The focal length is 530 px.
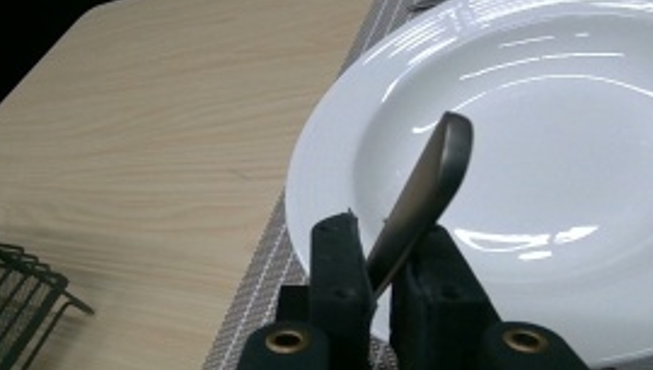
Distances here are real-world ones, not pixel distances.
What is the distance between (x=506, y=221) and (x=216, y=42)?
0.344 metres

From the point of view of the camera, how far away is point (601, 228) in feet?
0.656

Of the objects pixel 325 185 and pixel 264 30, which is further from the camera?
pixel 264 30

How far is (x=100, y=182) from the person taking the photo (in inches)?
16.11

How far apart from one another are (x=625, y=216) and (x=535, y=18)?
0.381 ft

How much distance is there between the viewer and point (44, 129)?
0.531m

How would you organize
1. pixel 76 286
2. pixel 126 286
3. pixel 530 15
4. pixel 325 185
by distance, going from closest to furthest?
pixel 325 185 → pixel 530 15 → pixel 126 286 → pixel 76 286

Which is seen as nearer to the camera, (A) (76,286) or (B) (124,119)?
(A) (76,286)

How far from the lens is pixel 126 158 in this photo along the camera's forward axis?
0.416m

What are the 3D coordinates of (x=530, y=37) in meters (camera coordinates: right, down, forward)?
(0.102, -0.073, 0.267)

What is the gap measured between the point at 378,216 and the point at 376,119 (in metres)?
0.056

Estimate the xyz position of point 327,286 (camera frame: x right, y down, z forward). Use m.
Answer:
(0.000, 0.016, 0.080)

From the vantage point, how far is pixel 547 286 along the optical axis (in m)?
0.186

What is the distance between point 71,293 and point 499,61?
29.0 centimetres

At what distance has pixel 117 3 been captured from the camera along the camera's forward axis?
70.1 cm

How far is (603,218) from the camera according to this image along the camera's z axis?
0.202m

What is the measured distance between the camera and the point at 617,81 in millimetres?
240

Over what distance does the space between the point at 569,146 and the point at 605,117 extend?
2.1 centimetres

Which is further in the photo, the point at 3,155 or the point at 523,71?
the point at 3,155

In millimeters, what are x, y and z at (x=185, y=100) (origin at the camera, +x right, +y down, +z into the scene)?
(-116, -69, 436)

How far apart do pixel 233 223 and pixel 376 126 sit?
0.339 ft

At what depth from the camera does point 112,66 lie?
558 millimetres

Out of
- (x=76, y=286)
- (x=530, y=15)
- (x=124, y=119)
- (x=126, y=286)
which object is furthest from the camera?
(x=124, y=119)
